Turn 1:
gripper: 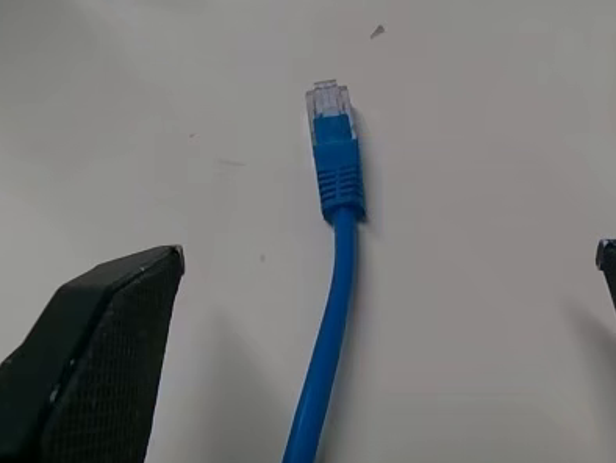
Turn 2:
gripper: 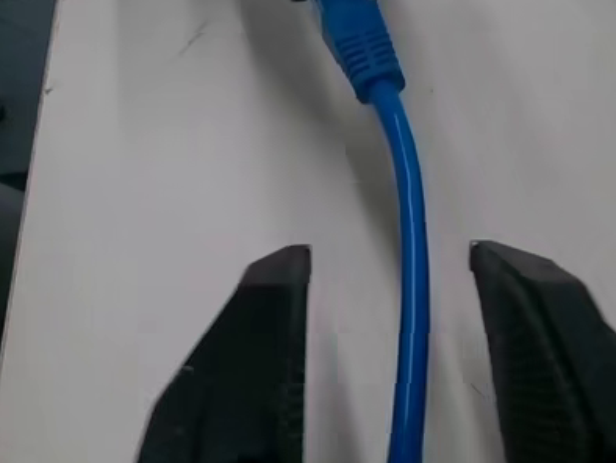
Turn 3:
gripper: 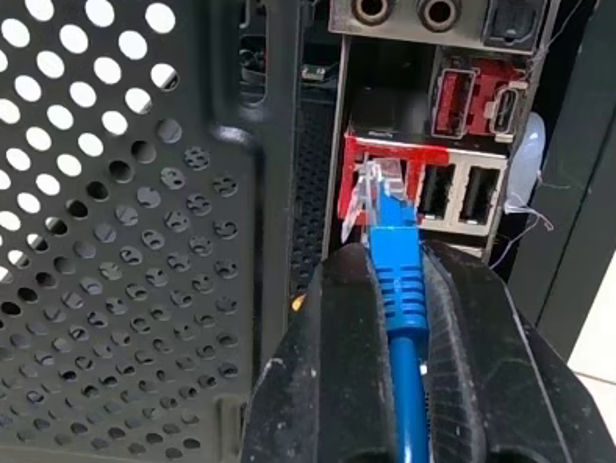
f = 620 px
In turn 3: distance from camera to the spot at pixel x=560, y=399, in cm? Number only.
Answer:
6.3
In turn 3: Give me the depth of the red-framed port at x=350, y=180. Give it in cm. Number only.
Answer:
12.8
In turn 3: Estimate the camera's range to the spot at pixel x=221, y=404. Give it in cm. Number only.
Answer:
16.6
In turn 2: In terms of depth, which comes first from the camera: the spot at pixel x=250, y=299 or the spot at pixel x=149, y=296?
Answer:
spot at pixel x=250, y=299
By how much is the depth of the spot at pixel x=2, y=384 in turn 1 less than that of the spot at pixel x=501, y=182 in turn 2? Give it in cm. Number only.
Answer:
10.6
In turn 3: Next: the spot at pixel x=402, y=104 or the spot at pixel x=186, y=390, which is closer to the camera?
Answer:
spot at pixel x=402, y=104
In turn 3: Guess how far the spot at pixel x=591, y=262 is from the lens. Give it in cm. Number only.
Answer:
13.2
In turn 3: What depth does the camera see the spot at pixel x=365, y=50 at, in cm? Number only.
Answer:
12.0
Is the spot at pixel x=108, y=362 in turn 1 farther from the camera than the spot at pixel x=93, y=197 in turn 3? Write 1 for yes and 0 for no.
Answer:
0
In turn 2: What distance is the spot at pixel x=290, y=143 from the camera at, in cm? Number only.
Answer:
17.7
